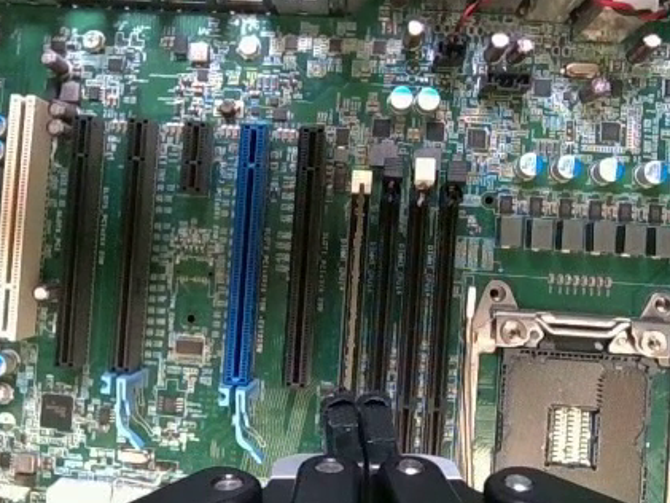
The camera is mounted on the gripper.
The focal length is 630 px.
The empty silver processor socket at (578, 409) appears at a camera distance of 0.218 meters.
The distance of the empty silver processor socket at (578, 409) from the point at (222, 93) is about 0.167 meters.
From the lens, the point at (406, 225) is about 0.221 meters away.
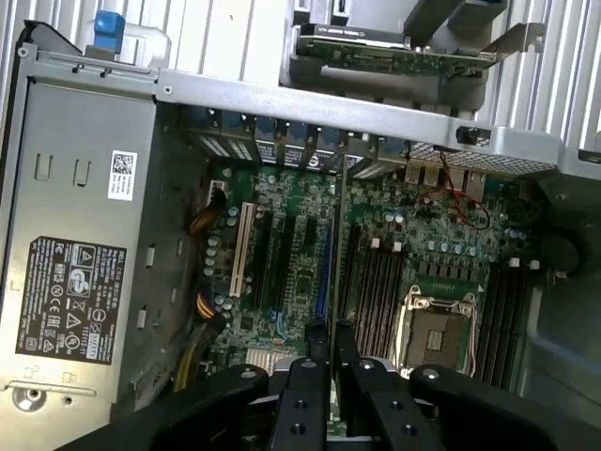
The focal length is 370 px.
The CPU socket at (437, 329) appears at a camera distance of 0.357 meters.
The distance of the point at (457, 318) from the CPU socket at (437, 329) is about 0.023 meters.
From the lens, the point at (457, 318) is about 0.357 meters away.
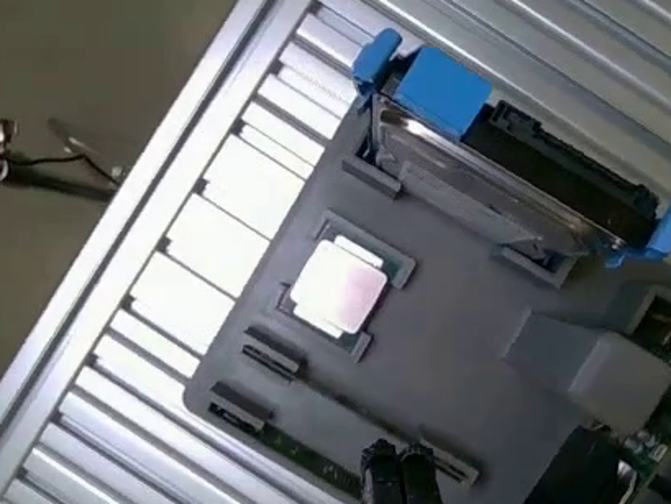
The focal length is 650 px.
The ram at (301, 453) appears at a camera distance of 0.353 meters.
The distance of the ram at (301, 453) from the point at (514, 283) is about 0.150 meters.
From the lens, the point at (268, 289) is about 0.357 meters away.
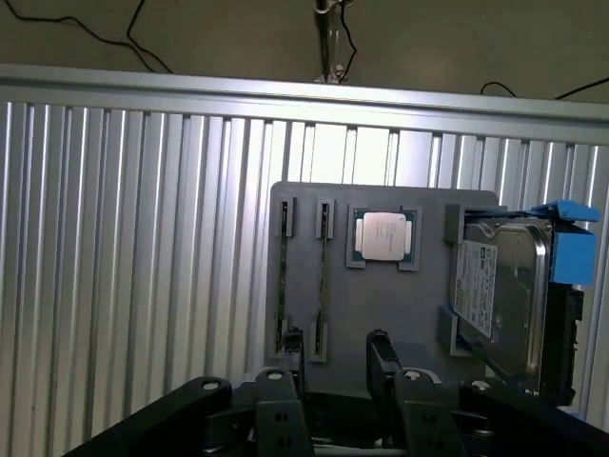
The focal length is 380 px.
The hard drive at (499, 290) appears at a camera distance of 0.235 meters.
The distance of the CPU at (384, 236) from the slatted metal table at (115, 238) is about 0.258 meters.
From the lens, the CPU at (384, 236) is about 0.328 meters away.
